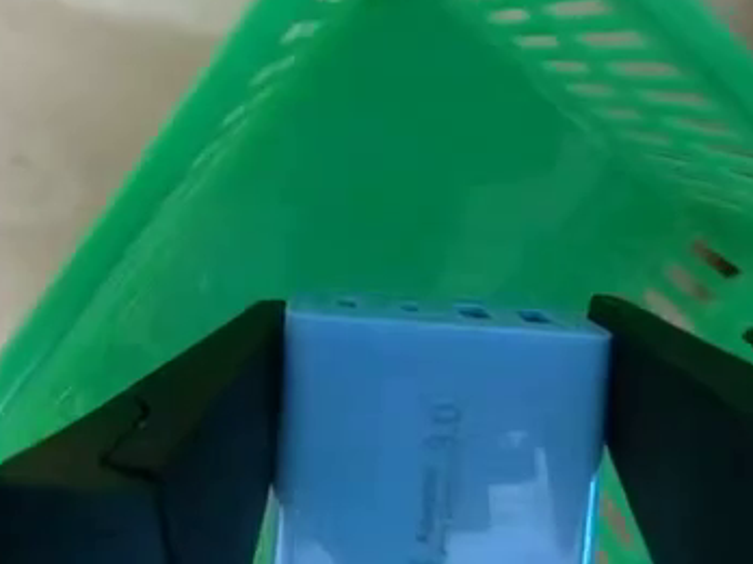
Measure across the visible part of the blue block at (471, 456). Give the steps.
Real span ≈ 4.3 cm
Endpoints: (283, 449), (599, 462)
Span in the image = sqrt((599 - 283)^2 + (462 - 449)^2) = 316 px
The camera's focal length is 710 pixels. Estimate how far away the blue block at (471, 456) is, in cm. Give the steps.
Distance from the camera = focal length * real span / span in the image = 710 * 4.3 / 316 = 9.7 cm
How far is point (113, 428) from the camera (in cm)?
6.6
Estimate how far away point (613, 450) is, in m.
0.10
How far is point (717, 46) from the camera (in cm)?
8.7
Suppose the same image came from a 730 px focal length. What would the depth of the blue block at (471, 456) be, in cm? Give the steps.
Distance from the camera = focal length * real span / span in the image = 730 * 4.3 / 316 = 9.9 cm
